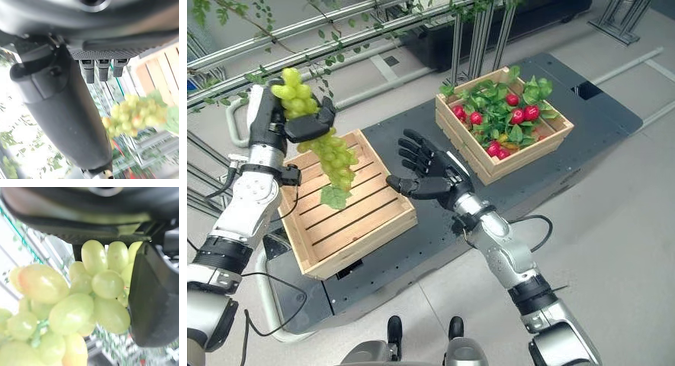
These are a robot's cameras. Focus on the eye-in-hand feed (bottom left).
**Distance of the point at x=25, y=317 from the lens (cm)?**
9.3 cm

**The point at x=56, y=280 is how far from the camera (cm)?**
8.7 cm

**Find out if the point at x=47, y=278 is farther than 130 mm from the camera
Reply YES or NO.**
NO

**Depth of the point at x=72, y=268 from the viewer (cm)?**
12.8 cm

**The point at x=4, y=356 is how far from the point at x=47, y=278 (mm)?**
51 mm

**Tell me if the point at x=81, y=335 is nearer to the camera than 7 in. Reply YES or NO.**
YES

